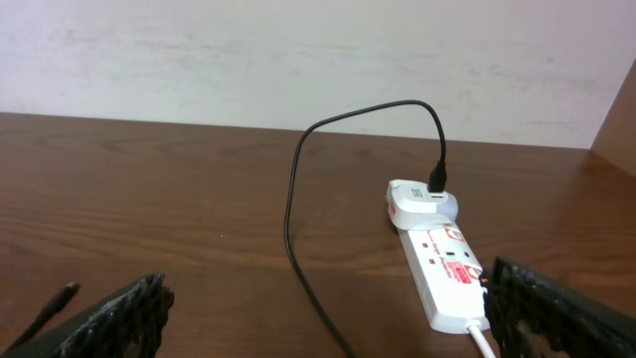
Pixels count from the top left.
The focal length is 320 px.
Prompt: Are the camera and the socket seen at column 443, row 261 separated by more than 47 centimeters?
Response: No.

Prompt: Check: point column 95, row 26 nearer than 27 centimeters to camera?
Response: No.

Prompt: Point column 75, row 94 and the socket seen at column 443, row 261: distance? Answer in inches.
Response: Around 26.0 inches.

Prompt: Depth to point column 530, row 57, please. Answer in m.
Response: Around 0.549 meters.

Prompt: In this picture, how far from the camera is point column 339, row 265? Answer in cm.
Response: Around 32.5 centimeters.

